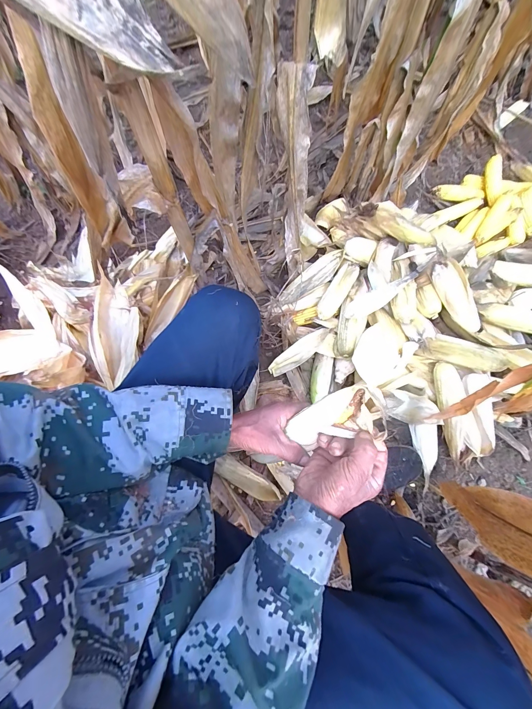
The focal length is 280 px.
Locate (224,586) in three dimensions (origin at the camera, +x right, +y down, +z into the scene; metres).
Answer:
(-0.045, 0.254, 0.301)

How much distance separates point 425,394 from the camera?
79.7cm

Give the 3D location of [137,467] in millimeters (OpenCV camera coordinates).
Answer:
(-160, 141, 342)

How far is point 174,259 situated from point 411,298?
63.0 cm

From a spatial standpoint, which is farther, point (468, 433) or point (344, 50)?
point (468, 433)

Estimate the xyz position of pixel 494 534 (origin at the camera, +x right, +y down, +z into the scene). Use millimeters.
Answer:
(364, 287, 439)

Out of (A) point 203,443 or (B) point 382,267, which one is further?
(B) point 382,267

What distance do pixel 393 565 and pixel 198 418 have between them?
333 millimetres

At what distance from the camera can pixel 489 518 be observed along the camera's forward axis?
47.1cm

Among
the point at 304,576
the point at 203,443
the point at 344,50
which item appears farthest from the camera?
the point at 344,50

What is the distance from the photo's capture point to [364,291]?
2.664 feet

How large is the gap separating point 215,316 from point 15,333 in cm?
60.3

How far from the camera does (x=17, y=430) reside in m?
0.296

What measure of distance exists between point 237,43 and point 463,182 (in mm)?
1153

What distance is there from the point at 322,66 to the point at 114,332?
1484 millimetres

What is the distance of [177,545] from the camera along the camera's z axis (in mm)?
297

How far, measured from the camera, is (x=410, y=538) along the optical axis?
1.404 feet

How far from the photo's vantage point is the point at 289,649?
0.262m

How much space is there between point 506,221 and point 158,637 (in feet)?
4.563

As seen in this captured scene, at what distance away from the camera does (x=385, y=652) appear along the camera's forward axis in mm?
285

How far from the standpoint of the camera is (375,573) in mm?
384

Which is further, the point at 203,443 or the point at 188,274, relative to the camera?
the point at 188,274

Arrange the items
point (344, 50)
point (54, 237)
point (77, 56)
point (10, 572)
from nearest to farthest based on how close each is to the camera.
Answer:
point (10, 572), point (77, 56), point (344, 50), point (54, 237)
